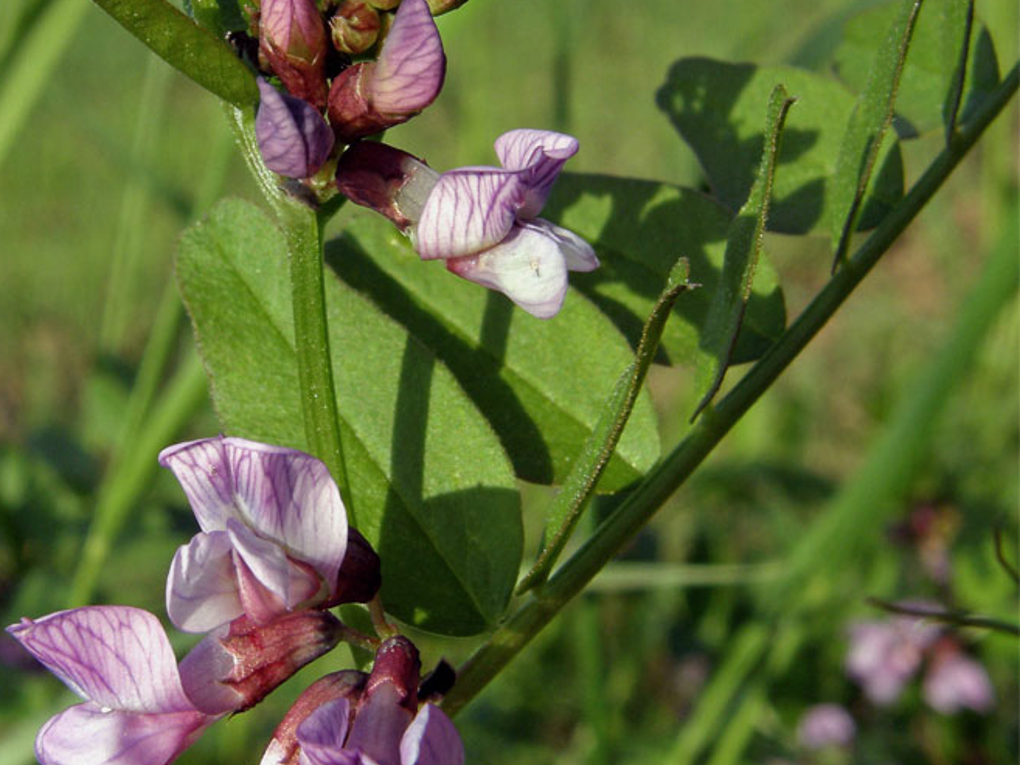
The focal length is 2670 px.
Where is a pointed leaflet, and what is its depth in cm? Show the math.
Location: (381, 416)
Edges: (194, 227), (508, 596)
Apparent size = sqrt((508 - 194)^2 + (596 - 227)^2) = 485 px
Physical size ≈ 2.5 cm
Distance = focal length * physical size / apparent size = 2670 * 2.5 / 485 = 13.8 cm
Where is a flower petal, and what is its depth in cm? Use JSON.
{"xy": [107, 655], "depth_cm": 12.0}
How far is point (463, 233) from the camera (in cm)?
12.2
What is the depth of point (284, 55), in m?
0.120
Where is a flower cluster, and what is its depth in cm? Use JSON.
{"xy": [235, 666], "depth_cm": 12.3}
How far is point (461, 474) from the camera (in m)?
0.137
